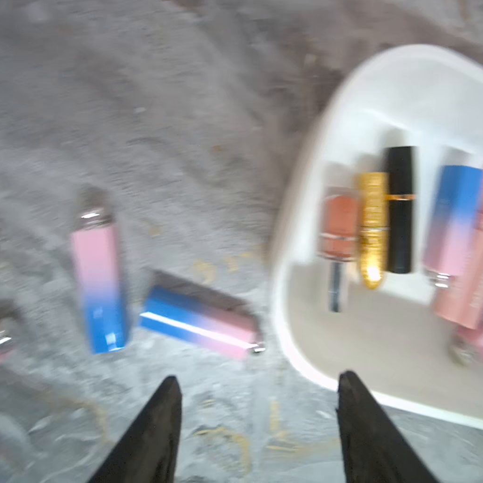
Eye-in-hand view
fingertip distance (the pink-and-blue lipstick @ <176, 315>)	10.4 cm
the white rounded plastic storage box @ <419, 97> approach depth from the jaw tips	13.4 cm
required lateral move for the white rounded plastic storage box	right
